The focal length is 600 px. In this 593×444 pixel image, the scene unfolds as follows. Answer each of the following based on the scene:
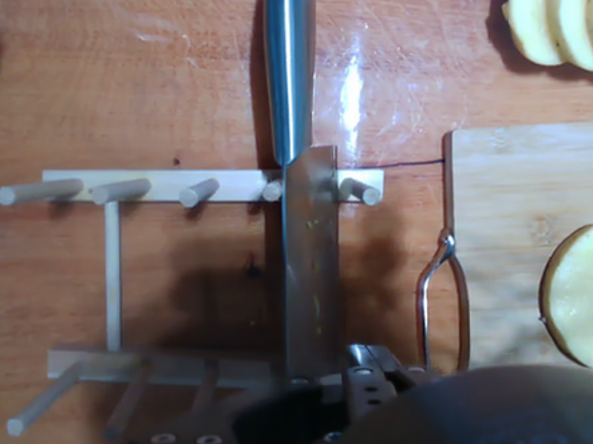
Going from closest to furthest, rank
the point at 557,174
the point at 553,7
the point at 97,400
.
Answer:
the point at 553,7 → the point at 557,174 → the point at 97,400

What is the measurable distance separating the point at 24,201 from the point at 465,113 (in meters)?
0.264

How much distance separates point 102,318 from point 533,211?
281 millimetres

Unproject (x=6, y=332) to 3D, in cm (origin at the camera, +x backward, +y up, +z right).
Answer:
(-39.6, -7.4, -19.4)

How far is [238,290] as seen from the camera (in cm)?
39.5

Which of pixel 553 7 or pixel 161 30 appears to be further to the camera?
pixel 161 30

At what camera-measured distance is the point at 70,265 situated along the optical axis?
392 millimetres

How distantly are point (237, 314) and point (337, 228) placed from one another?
8.8 centimetres

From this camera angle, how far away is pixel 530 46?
0.358 meters

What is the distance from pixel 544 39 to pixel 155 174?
0.799 feet

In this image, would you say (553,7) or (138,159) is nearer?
(553,7)

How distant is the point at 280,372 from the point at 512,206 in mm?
175

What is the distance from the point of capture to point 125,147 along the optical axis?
38.6cm

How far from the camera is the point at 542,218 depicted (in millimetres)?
376

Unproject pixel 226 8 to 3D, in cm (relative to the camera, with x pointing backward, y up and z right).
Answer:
(-38.0, 13.4, -4.4)

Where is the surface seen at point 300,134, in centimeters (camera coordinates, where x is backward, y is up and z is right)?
(-29.2, 4.2, 0.2)

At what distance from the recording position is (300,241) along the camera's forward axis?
30.5 centimetres

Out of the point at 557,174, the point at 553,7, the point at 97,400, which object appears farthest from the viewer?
the point at 97,400

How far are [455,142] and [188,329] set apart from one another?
20.7 cm

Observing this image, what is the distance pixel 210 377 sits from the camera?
366 mm

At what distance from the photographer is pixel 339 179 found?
37.3 centimetres

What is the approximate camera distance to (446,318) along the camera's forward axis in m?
0.397
